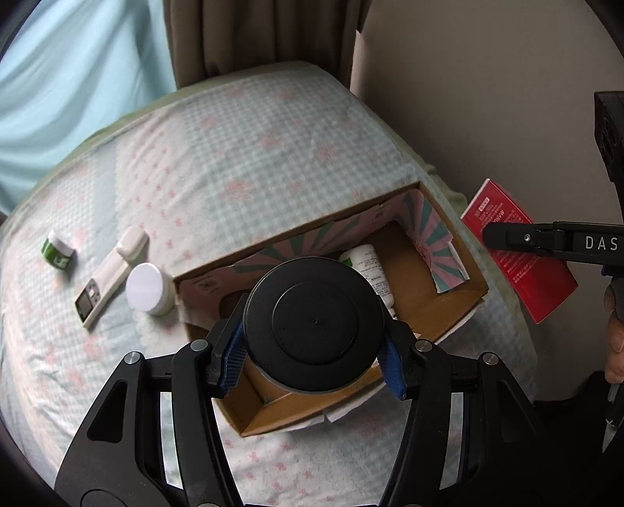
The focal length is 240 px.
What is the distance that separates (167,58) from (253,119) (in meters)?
0.501

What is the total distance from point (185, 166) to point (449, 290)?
1.580 ft

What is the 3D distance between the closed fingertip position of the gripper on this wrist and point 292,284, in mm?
50

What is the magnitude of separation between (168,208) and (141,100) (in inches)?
25.63

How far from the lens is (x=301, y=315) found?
3.07 inches

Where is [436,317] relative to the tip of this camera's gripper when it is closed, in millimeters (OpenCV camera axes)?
(146, 59, 116)

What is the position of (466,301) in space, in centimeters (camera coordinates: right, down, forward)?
(18.3, 7.5, 23.6)

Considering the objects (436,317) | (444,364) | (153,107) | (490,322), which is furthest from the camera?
(153,107)

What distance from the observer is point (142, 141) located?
1.334 feet

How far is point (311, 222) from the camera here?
252mm

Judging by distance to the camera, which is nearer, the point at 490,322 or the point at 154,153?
the point at 490,322

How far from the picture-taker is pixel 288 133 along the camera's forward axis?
432mm

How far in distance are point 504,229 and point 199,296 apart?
294 millimetres

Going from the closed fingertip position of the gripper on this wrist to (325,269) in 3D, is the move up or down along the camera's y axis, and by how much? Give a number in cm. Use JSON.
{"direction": "up", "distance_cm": 2.3}

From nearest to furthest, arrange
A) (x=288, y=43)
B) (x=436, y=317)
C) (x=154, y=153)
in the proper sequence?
(x=436, y=317)
(x=154, y=153)
(x=288, y=43)

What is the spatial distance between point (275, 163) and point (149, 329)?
340 millimetres

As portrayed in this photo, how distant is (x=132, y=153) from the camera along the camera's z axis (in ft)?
1.293

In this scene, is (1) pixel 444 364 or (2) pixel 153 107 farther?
(2) pixel 153 107

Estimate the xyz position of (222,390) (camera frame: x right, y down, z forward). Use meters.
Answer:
(-0.029, 0.050, 0.063)

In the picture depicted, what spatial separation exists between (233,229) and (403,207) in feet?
0.821

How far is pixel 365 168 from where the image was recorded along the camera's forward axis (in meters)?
0.411

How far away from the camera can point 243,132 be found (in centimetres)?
43.0

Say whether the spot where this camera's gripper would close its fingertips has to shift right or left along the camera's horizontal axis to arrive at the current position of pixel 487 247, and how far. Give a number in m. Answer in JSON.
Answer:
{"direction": "right", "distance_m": 0.125}

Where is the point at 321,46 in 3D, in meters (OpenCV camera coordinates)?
(0.029, -0.618, 0.592)

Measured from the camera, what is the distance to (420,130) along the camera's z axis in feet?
1.943

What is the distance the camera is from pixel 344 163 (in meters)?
0.412

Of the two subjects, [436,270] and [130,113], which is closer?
[436,270]
